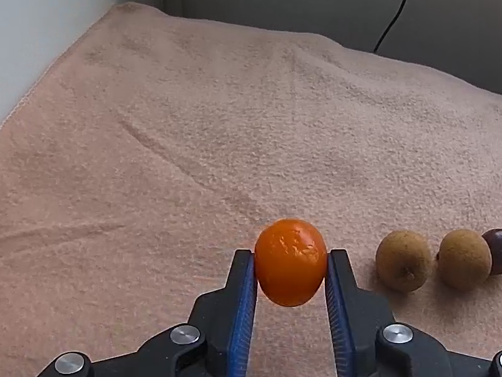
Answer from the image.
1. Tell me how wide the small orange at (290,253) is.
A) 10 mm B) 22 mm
B) 22 mm
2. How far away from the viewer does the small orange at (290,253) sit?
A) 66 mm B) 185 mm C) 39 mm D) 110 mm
D) 110 mm
